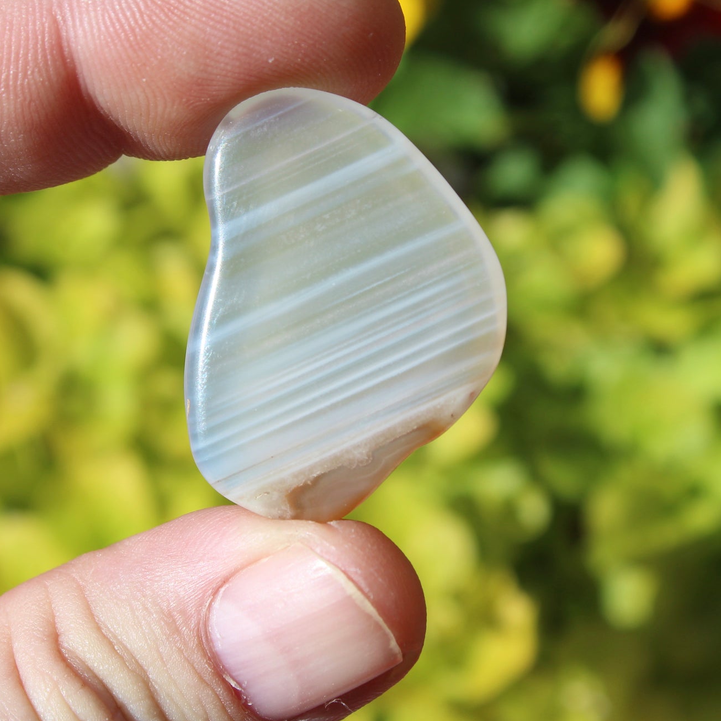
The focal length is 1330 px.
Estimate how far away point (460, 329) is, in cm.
10.7
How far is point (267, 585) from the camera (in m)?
0.103
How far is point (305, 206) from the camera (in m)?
0.108
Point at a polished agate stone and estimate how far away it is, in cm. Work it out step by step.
Pixel: (332, 306)
Endpoints: (316, 519), (345, 101)
Span in pixels = sqrt((345 - 316)^2 + (519 - 101)^2) = 419 px
Actual span: about 3.4 cm
Distance from the camera = focal length * actual span / span in pixels = 1330 * 3.4 / 419 = 10.8 cm
